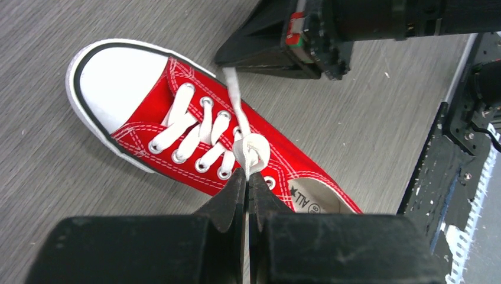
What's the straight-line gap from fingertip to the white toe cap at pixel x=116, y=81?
approx. 102 mm

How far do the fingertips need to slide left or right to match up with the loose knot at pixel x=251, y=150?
4 mm right

